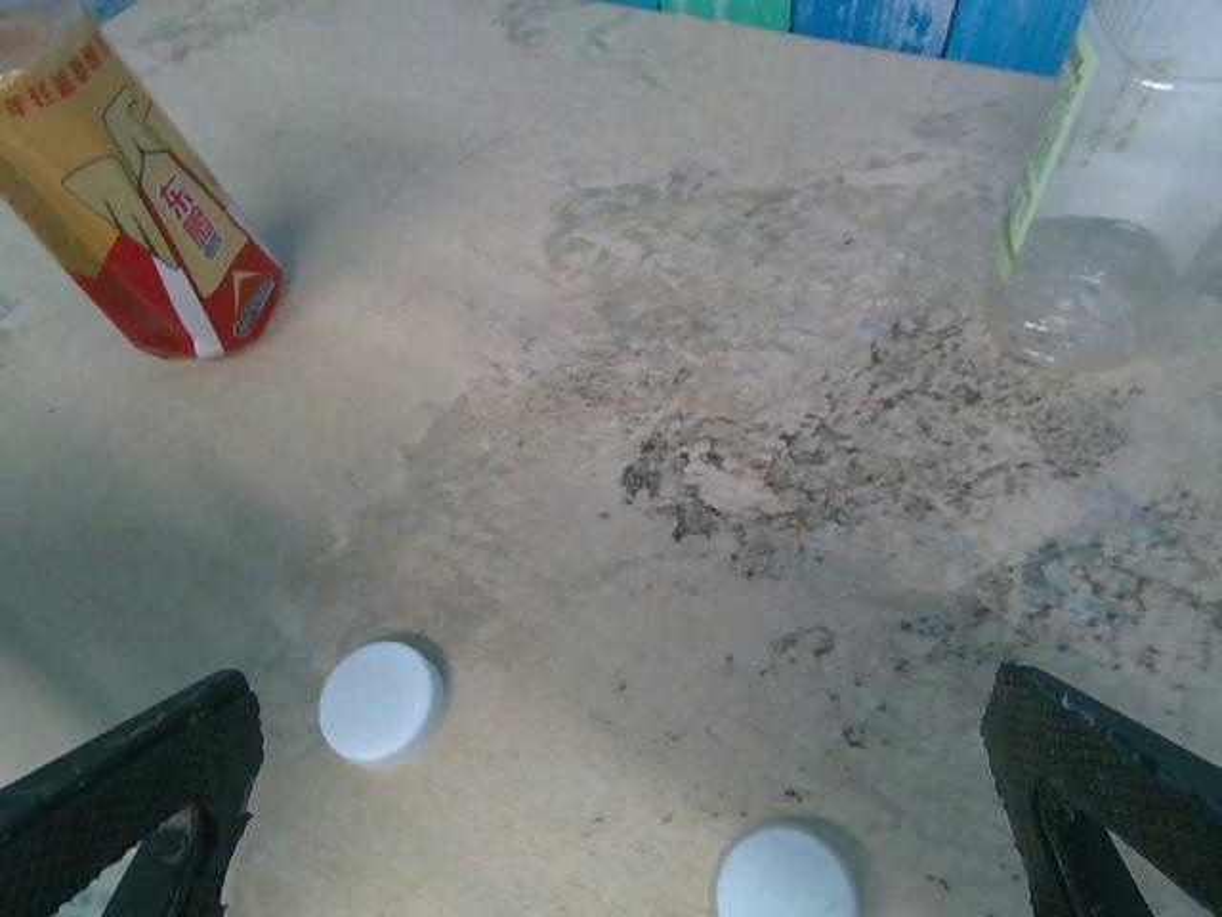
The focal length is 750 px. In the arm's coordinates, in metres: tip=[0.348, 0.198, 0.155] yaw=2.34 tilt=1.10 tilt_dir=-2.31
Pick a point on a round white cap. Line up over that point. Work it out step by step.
Round white cap: pixel (778, 874)
Going straight down, the gripper lands at: (684, 857)
Gap right in the picture ≈ 0.026 m
Gap up in the picture ≈ -0.005 m
Picture right, in the arm's axes = (cos(yaw), sin(yaw)) = (cos(2.34), sin(2.34)) = (-0.696, 0.718)
Picture up, in the arm's axes = (-sin(yaw), cos(yaw)) = (-0.718, -0.696)
Move = gap right × picture right + gap up × picture up = 0.026 × (-0.696, 0.718) + (-0.005) × (-0.718, -0.696) = (-0.015, 0.022) m
Goal = tip + move = (0.348, 0.198) + (-0.015, 0.022) = (0.333, 0.220) m
Length of the move = √((-0.015)² + 0.022²) = 0.027 m
Lined up already (within 0.02 m)? 0.027 ≥ 0.02, so no
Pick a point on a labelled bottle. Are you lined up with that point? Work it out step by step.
Labelled bottle: pixel (100, 172)
Going straight down, the gripper lands at: (684, 857)
Gap right in the picture ≈ -0.201 m
Gap up in the picture ≈ 0.215 m
Picture right, in the arm's axes = (cos(yaw), sin(yaw)) = (cos(2.34), sin(2.34)) = (-0.696, 0.718)
Picture up, in the arm's axes = (-sin(yaw), cos(yaw)) = (-0.718, -0.696)
Move = gap right × picture right + gap up × picture up = -0.201 × (-0.696, 0.718) + 0.215 × (-0.718, -0.696) = (-0.014, -0.294) m
Goal = tip + move = (0.348, 0.198) + (-0.014, -0.294) = (0.334, -0.096) m
Length of the move = √((-0.014)² + (-0.294)²) = 0.294 m
Lined up (within 0.02 m)? 0.294 ≥ 0.02, so no
